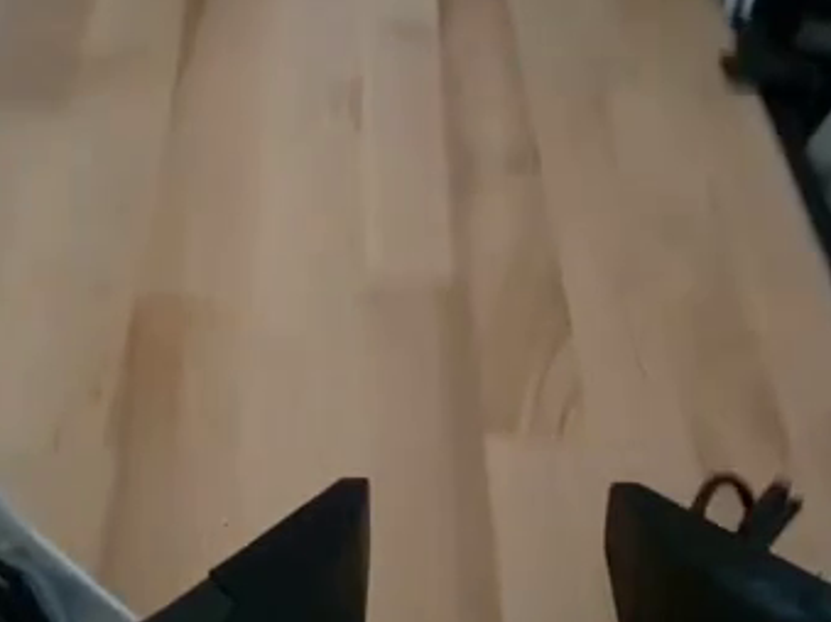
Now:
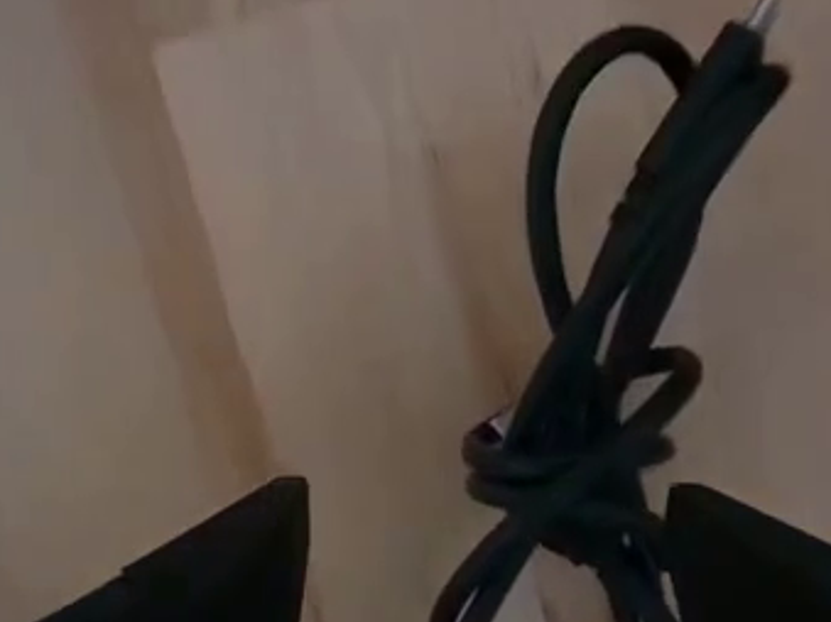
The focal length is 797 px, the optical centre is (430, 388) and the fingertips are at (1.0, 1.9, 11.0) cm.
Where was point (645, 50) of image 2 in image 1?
[733, 481]
